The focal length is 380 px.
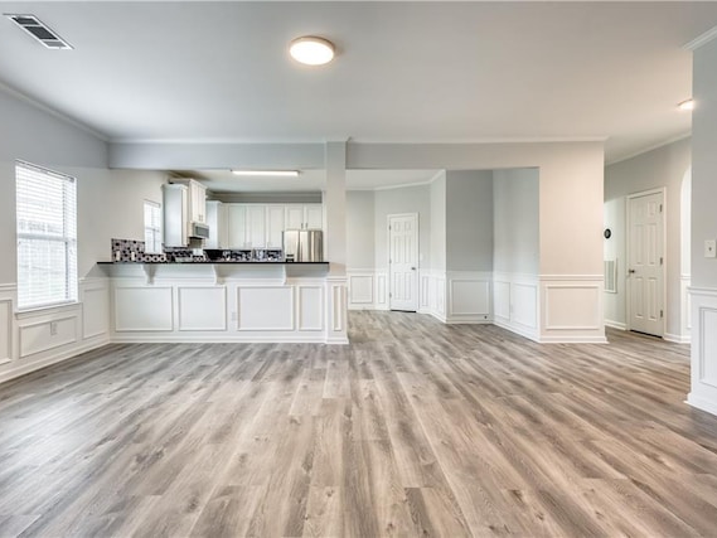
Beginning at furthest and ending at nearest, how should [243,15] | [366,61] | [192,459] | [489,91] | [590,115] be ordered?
[590,115] > [489,91] > [366,61] > [243,15] > [192,459]

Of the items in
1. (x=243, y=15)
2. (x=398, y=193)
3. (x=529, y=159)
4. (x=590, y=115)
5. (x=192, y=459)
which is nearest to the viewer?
(x=192, y=459)

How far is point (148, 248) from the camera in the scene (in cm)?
570

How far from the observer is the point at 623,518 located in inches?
60.5

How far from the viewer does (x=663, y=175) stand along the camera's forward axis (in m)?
5.13

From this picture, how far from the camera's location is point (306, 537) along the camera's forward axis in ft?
4.65

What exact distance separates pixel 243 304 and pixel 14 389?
2.35 m

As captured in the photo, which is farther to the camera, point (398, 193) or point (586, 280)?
point (398, 193)

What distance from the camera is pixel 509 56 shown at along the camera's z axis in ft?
9.19

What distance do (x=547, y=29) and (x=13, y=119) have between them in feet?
14.5

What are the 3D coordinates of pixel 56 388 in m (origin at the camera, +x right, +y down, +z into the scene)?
(-2.50, 0.99, 3.06)

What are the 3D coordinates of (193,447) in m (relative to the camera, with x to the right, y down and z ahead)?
(-0.93, 1.01, 2.09)

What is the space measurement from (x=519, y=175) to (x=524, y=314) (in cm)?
200

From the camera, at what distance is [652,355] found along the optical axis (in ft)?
13.9

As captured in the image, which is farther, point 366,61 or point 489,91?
point 489,91

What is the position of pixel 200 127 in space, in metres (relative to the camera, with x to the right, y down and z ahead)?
(-1.80, -1.61, 4.26)

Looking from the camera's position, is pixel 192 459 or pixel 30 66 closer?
pixel 192 459

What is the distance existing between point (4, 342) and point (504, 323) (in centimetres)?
608

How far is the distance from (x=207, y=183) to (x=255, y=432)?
6258mm

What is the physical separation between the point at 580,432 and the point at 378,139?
3694mm

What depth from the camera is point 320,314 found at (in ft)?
16.0

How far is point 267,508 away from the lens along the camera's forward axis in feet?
5.20

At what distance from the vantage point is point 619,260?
5922 mm
